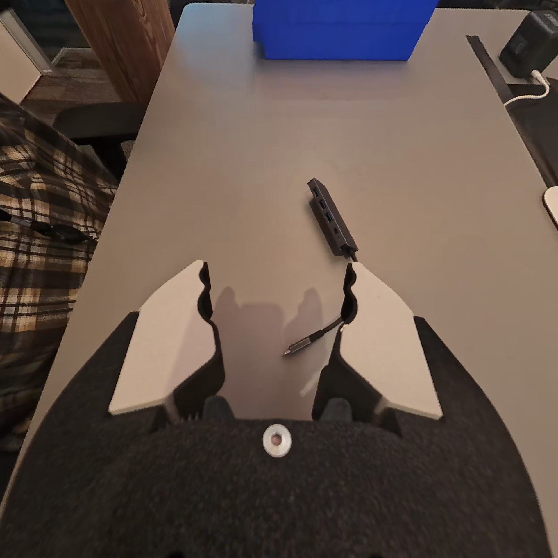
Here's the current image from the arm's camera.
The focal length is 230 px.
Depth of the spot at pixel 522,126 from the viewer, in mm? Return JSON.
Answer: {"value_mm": 364}
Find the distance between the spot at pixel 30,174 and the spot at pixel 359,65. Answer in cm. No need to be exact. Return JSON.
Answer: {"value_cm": 54}
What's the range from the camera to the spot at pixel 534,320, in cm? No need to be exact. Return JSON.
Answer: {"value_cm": 25}
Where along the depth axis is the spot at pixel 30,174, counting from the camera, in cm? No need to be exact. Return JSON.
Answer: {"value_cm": 28}
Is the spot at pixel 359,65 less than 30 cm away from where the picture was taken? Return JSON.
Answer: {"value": false}
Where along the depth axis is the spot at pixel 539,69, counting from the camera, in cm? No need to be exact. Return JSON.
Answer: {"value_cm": 40}
